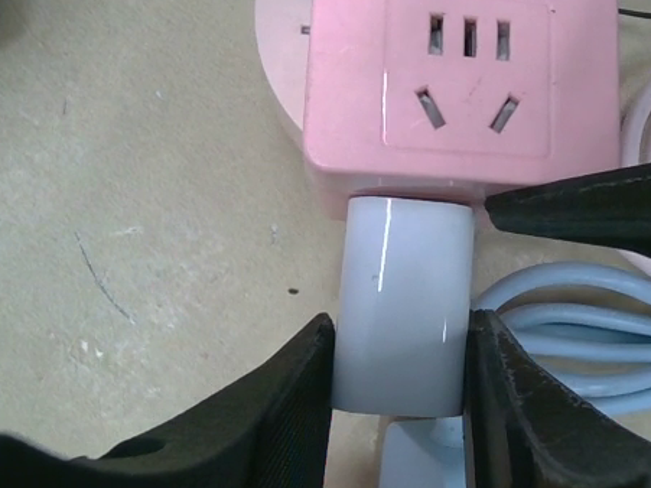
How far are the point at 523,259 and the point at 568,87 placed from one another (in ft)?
0.417

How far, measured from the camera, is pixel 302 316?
22.8cm

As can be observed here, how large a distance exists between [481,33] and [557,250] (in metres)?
0.137

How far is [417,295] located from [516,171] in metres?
0.030

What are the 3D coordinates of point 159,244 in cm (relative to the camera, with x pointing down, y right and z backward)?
(0.0, -5.4, -22.3)

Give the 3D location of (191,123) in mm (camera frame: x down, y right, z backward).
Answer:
(-40, -43, -217)

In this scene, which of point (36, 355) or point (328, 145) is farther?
point (36, 355)

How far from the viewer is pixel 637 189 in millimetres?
89

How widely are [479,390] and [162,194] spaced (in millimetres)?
147

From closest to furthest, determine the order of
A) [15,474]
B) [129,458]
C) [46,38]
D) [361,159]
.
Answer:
1. [15,474]
2. [129,458]
3. [361,159]
4. [46,38]

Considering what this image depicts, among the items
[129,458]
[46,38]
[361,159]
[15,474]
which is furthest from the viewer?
[46,38]

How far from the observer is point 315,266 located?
225 millimetres

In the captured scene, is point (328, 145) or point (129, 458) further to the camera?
point (328, 145)

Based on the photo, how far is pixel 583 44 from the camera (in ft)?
0.358

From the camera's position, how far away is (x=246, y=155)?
21.9cm

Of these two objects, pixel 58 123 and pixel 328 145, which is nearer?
pixel 328 145

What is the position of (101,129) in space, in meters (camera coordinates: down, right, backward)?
(-0.038, -0.071, -0.216)

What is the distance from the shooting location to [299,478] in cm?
10.2

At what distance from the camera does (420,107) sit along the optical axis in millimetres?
109

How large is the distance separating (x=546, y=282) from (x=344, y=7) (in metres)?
0.123

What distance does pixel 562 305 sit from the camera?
8.45 inches

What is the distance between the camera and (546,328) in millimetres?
215

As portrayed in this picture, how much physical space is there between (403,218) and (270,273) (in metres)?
0.111
